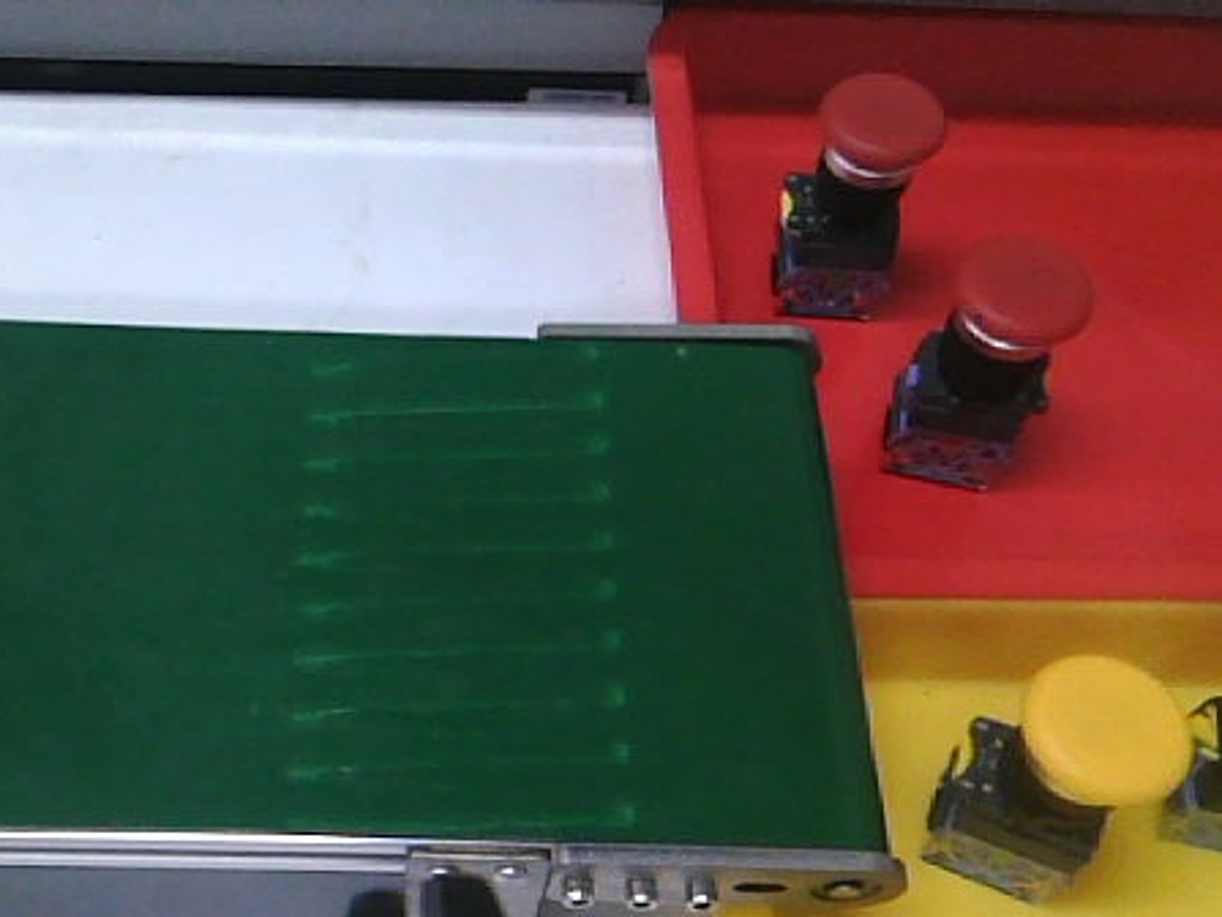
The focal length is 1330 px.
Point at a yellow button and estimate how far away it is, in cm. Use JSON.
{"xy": [1103, 724], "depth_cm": 30.3}
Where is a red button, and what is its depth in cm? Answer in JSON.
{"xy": [885, 124], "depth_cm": 40.0}
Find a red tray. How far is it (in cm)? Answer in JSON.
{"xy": [1119, 137], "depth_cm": 50.5}
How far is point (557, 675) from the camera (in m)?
0.32
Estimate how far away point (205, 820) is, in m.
0.30
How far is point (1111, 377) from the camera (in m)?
0.45
